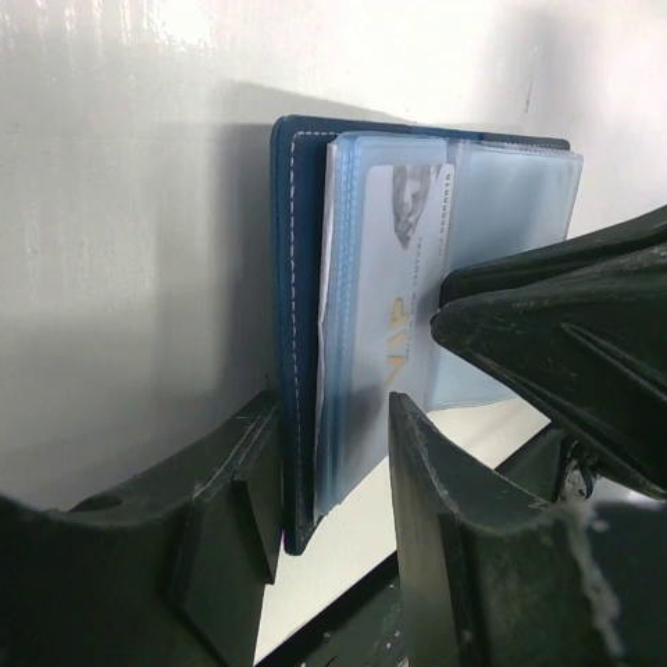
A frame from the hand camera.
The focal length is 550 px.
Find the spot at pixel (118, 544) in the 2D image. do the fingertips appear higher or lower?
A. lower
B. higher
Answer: B
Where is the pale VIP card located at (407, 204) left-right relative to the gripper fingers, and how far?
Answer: 17 millimetres right
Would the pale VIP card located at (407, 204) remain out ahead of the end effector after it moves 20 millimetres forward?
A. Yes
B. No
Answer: A
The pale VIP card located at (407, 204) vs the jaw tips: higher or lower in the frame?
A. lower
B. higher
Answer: B
